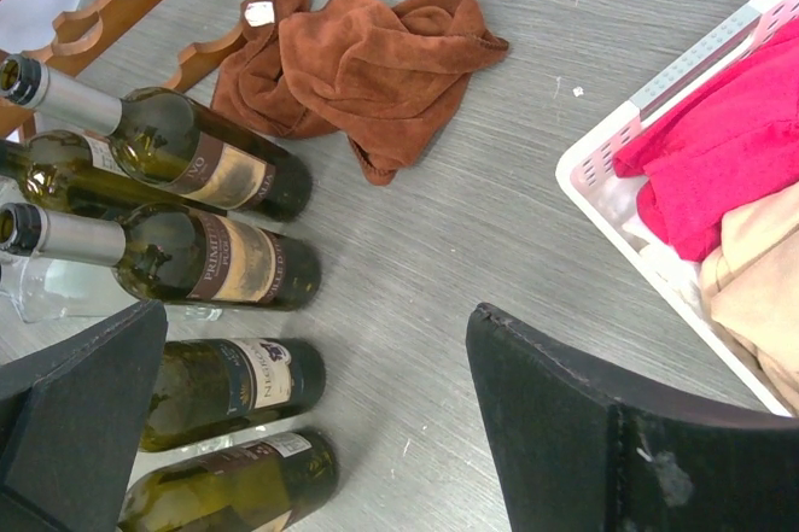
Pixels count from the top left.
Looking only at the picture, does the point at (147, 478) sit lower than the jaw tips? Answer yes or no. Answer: yes
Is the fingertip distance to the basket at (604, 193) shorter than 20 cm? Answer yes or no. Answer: no
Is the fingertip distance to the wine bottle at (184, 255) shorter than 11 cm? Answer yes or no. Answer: no
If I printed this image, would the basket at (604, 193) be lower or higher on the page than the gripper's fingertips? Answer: higher
